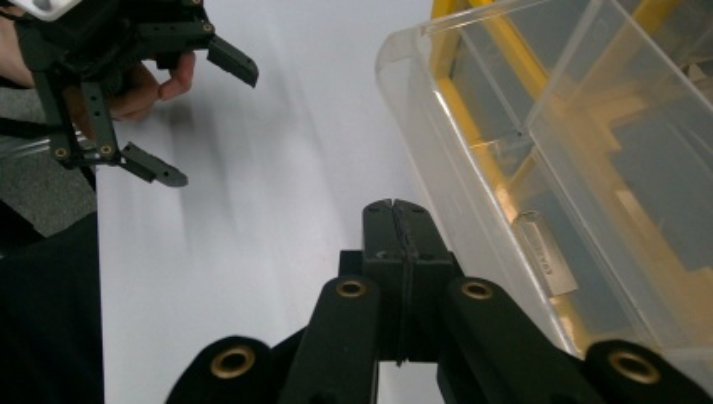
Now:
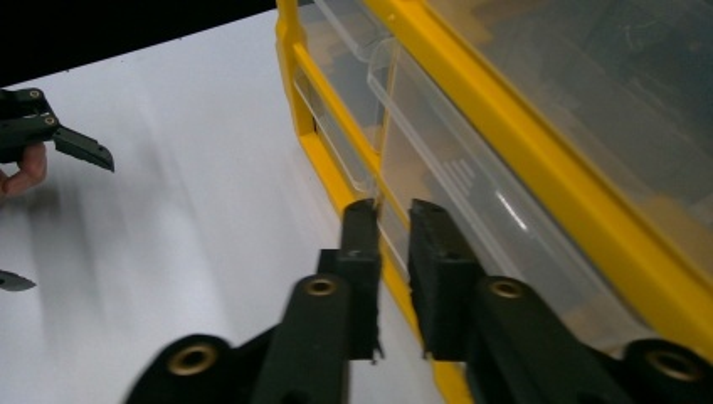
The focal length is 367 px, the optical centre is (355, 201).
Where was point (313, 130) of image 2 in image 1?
[448, 75]
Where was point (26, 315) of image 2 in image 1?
[169, 213]
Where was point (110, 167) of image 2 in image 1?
[252, 82]
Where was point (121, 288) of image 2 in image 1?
[250, 205]
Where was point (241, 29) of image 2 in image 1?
out of view
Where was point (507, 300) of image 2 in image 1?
on the gripper
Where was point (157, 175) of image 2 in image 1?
[284, 103]
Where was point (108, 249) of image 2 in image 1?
[238, 167]
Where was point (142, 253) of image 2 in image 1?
[269, 175]
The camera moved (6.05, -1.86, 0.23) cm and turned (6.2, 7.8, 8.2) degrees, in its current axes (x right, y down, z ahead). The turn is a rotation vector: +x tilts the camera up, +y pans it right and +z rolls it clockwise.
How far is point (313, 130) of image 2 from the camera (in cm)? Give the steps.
In image 1: (448, 75)
Lens distortion: small
Corrected for the turn = (448, 75) rotated by (-6.2, -7.8, -8.2) degrees = (379, 112)
Disparity in x = 379 - 313 = 66 px
Pixels from centre = 379 - 355 = 24 px
Depth = (focal length * move right - pixels from centre * move ahead) / disparity = (367 * 6.05 - 24 * 0.23) / 66 = (2220.35 - 5.52) / 66 = 2214.83 / 66 = 33.6 cm
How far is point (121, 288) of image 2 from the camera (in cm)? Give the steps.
In image 1: (250, 205)
Lens distortion: small
Corrected for the turn = (250, 205) rotated by (-6.2, -7.8, -8.2) degrees = (197, 266)
Disparity in x = 197 - 121 = 76 px
Pixels from centre = 197 - 355 = -158 px
Depth = (focal length * move right - pixels from centre * move ahead) / disparity = (367 * 6.05 - (-158) * 0.23) / 76 = (2220.35 - (-36.34)) / 76 = 2256.69 / 76 = 29.7 cm
